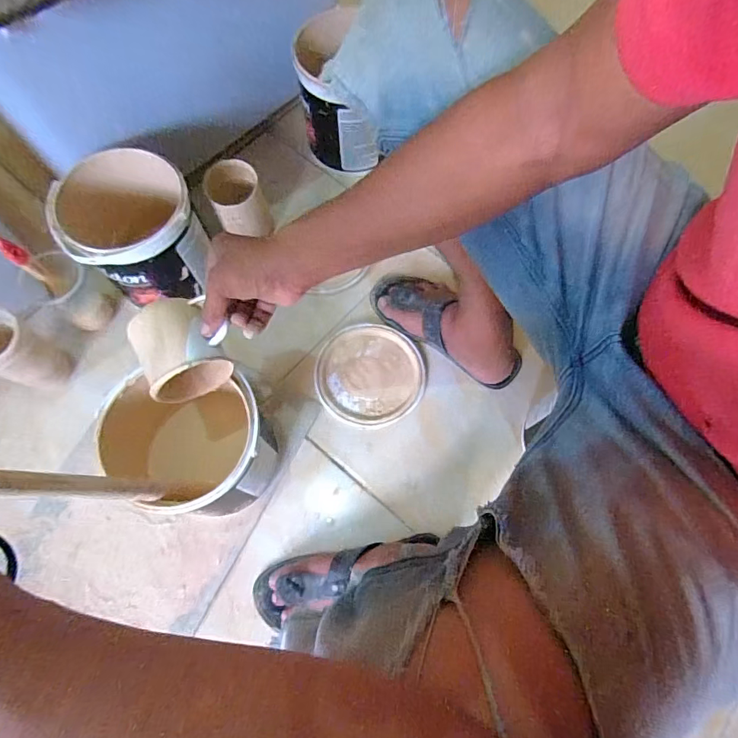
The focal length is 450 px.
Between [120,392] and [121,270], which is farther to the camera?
[121,270]

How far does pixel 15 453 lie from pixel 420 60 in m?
0.80

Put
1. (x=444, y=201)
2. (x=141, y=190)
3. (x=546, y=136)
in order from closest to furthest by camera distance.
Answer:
(x=546, y=136), (x=444, y=201), (x=141, y=190)

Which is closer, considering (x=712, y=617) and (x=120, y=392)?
(x=712, y=617)

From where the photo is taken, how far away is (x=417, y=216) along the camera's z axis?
1.247 feet

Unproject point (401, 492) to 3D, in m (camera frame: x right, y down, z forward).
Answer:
(0.051, 0.192, 0.676)

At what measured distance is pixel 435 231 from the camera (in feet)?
1.29

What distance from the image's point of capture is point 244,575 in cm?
63.5

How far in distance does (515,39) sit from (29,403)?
2.712 feet

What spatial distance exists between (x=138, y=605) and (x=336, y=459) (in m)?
0.34

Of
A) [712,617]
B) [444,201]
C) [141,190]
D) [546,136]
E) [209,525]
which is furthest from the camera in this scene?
[141,190]

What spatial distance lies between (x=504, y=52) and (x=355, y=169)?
532 millimetres

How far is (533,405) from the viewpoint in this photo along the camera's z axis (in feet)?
2.29

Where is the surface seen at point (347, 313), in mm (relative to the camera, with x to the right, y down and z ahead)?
(-37, -92, 782)

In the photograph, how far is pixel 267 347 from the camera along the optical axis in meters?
0.75

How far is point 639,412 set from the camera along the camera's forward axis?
0.34m

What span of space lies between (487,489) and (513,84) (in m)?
0.52

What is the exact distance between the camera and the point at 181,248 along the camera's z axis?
0.69 meters

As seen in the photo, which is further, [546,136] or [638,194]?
[638,194]

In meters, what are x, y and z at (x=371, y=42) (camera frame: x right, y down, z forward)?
(0.003, -0.282, 0.407)

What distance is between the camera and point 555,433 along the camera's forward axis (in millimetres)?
350

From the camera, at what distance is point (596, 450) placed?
0.32 metres

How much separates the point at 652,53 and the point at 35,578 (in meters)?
0.89
